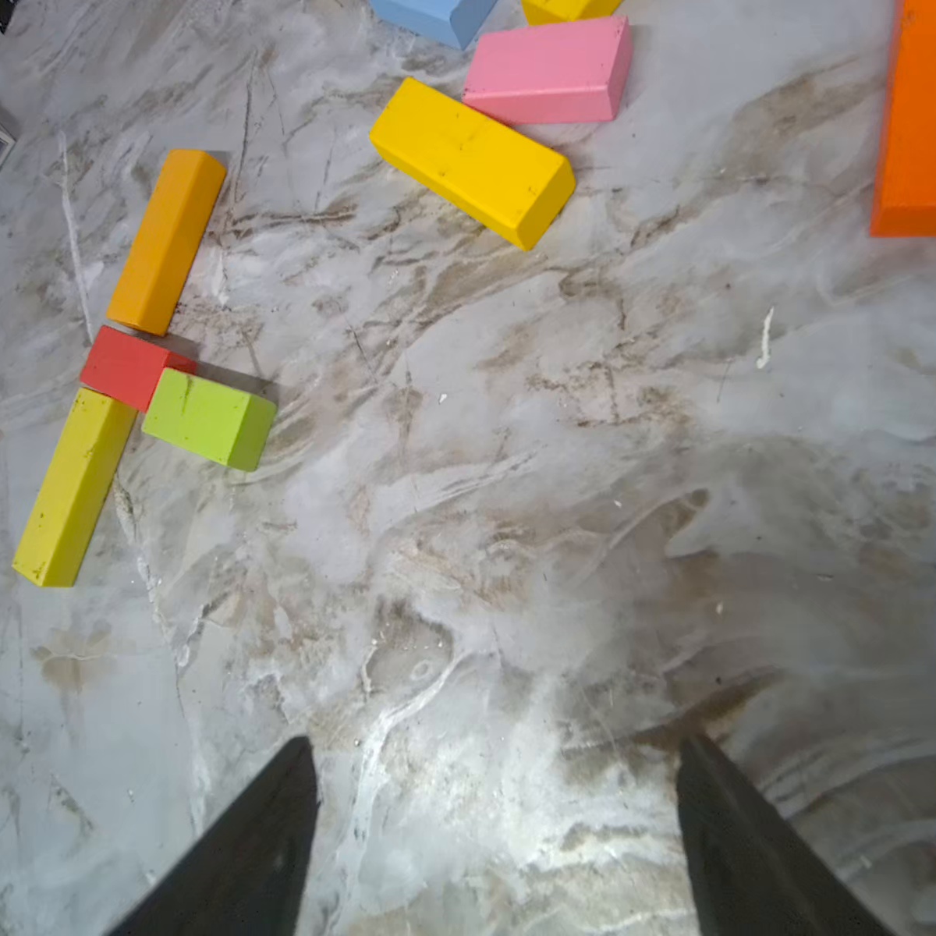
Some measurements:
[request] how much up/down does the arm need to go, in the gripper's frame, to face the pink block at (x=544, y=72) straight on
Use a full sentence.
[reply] Measured in the wrist cam image, the pink block at (x=544, y=72)'s vertical distance from the end effector's aim line is 122 mm up.
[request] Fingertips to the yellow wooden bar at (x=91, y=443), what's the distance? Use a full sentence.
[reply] The separation between the fingertips and the yellow wooden bar at (x=91, y=443) measures 260 mm.
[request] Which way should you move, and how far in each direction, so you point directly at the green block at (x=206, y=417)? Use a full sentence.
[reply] Depth aside, aligning with the green block at (x=206, y=417) needs a move of 127 mm left and 4 mm up.
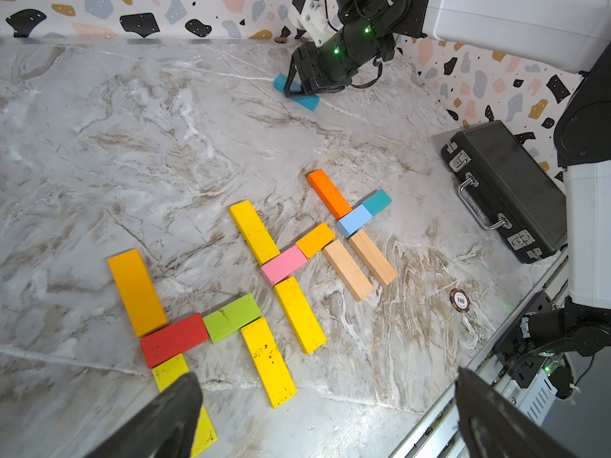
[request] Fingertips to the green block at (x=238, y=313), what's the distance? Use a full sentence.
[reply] The separation between the fingertips and the green block at (x=238, y=313) measures 238 mm.
